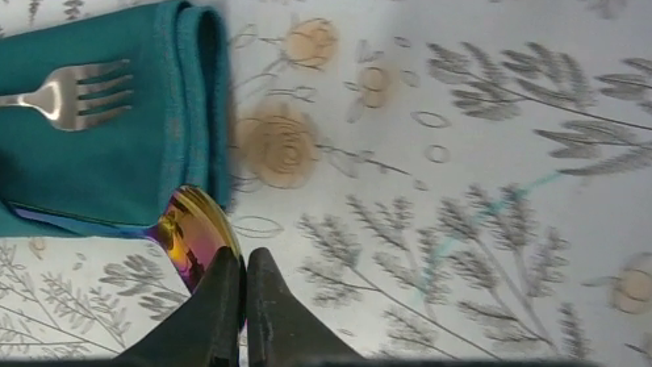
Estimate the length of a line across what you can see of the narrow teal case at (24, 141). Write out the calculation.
Actual size ≈ 8.6 cm
Opposite edges: (3, 40), (44, 234)
Size in the image = √((44 - 3)² + (234 - 40)²) = 198 px
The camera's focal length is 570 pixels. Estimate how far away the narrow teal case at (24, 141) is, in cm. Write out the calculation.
Distance from the camera = focal length · actual size / size in the image = 570 · 8.6 / 198 = 24.8 cm
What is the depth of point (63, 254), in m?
0.261
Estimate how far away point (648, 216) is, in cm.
16.3
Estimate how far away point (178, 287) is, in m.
0.237
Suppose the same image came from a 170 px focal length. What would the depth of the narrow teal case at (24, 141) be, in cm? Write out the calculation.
Distance from the camera = focal length · actual size / size in the image = 170 · 8.6 / 198 = 7.4 cm
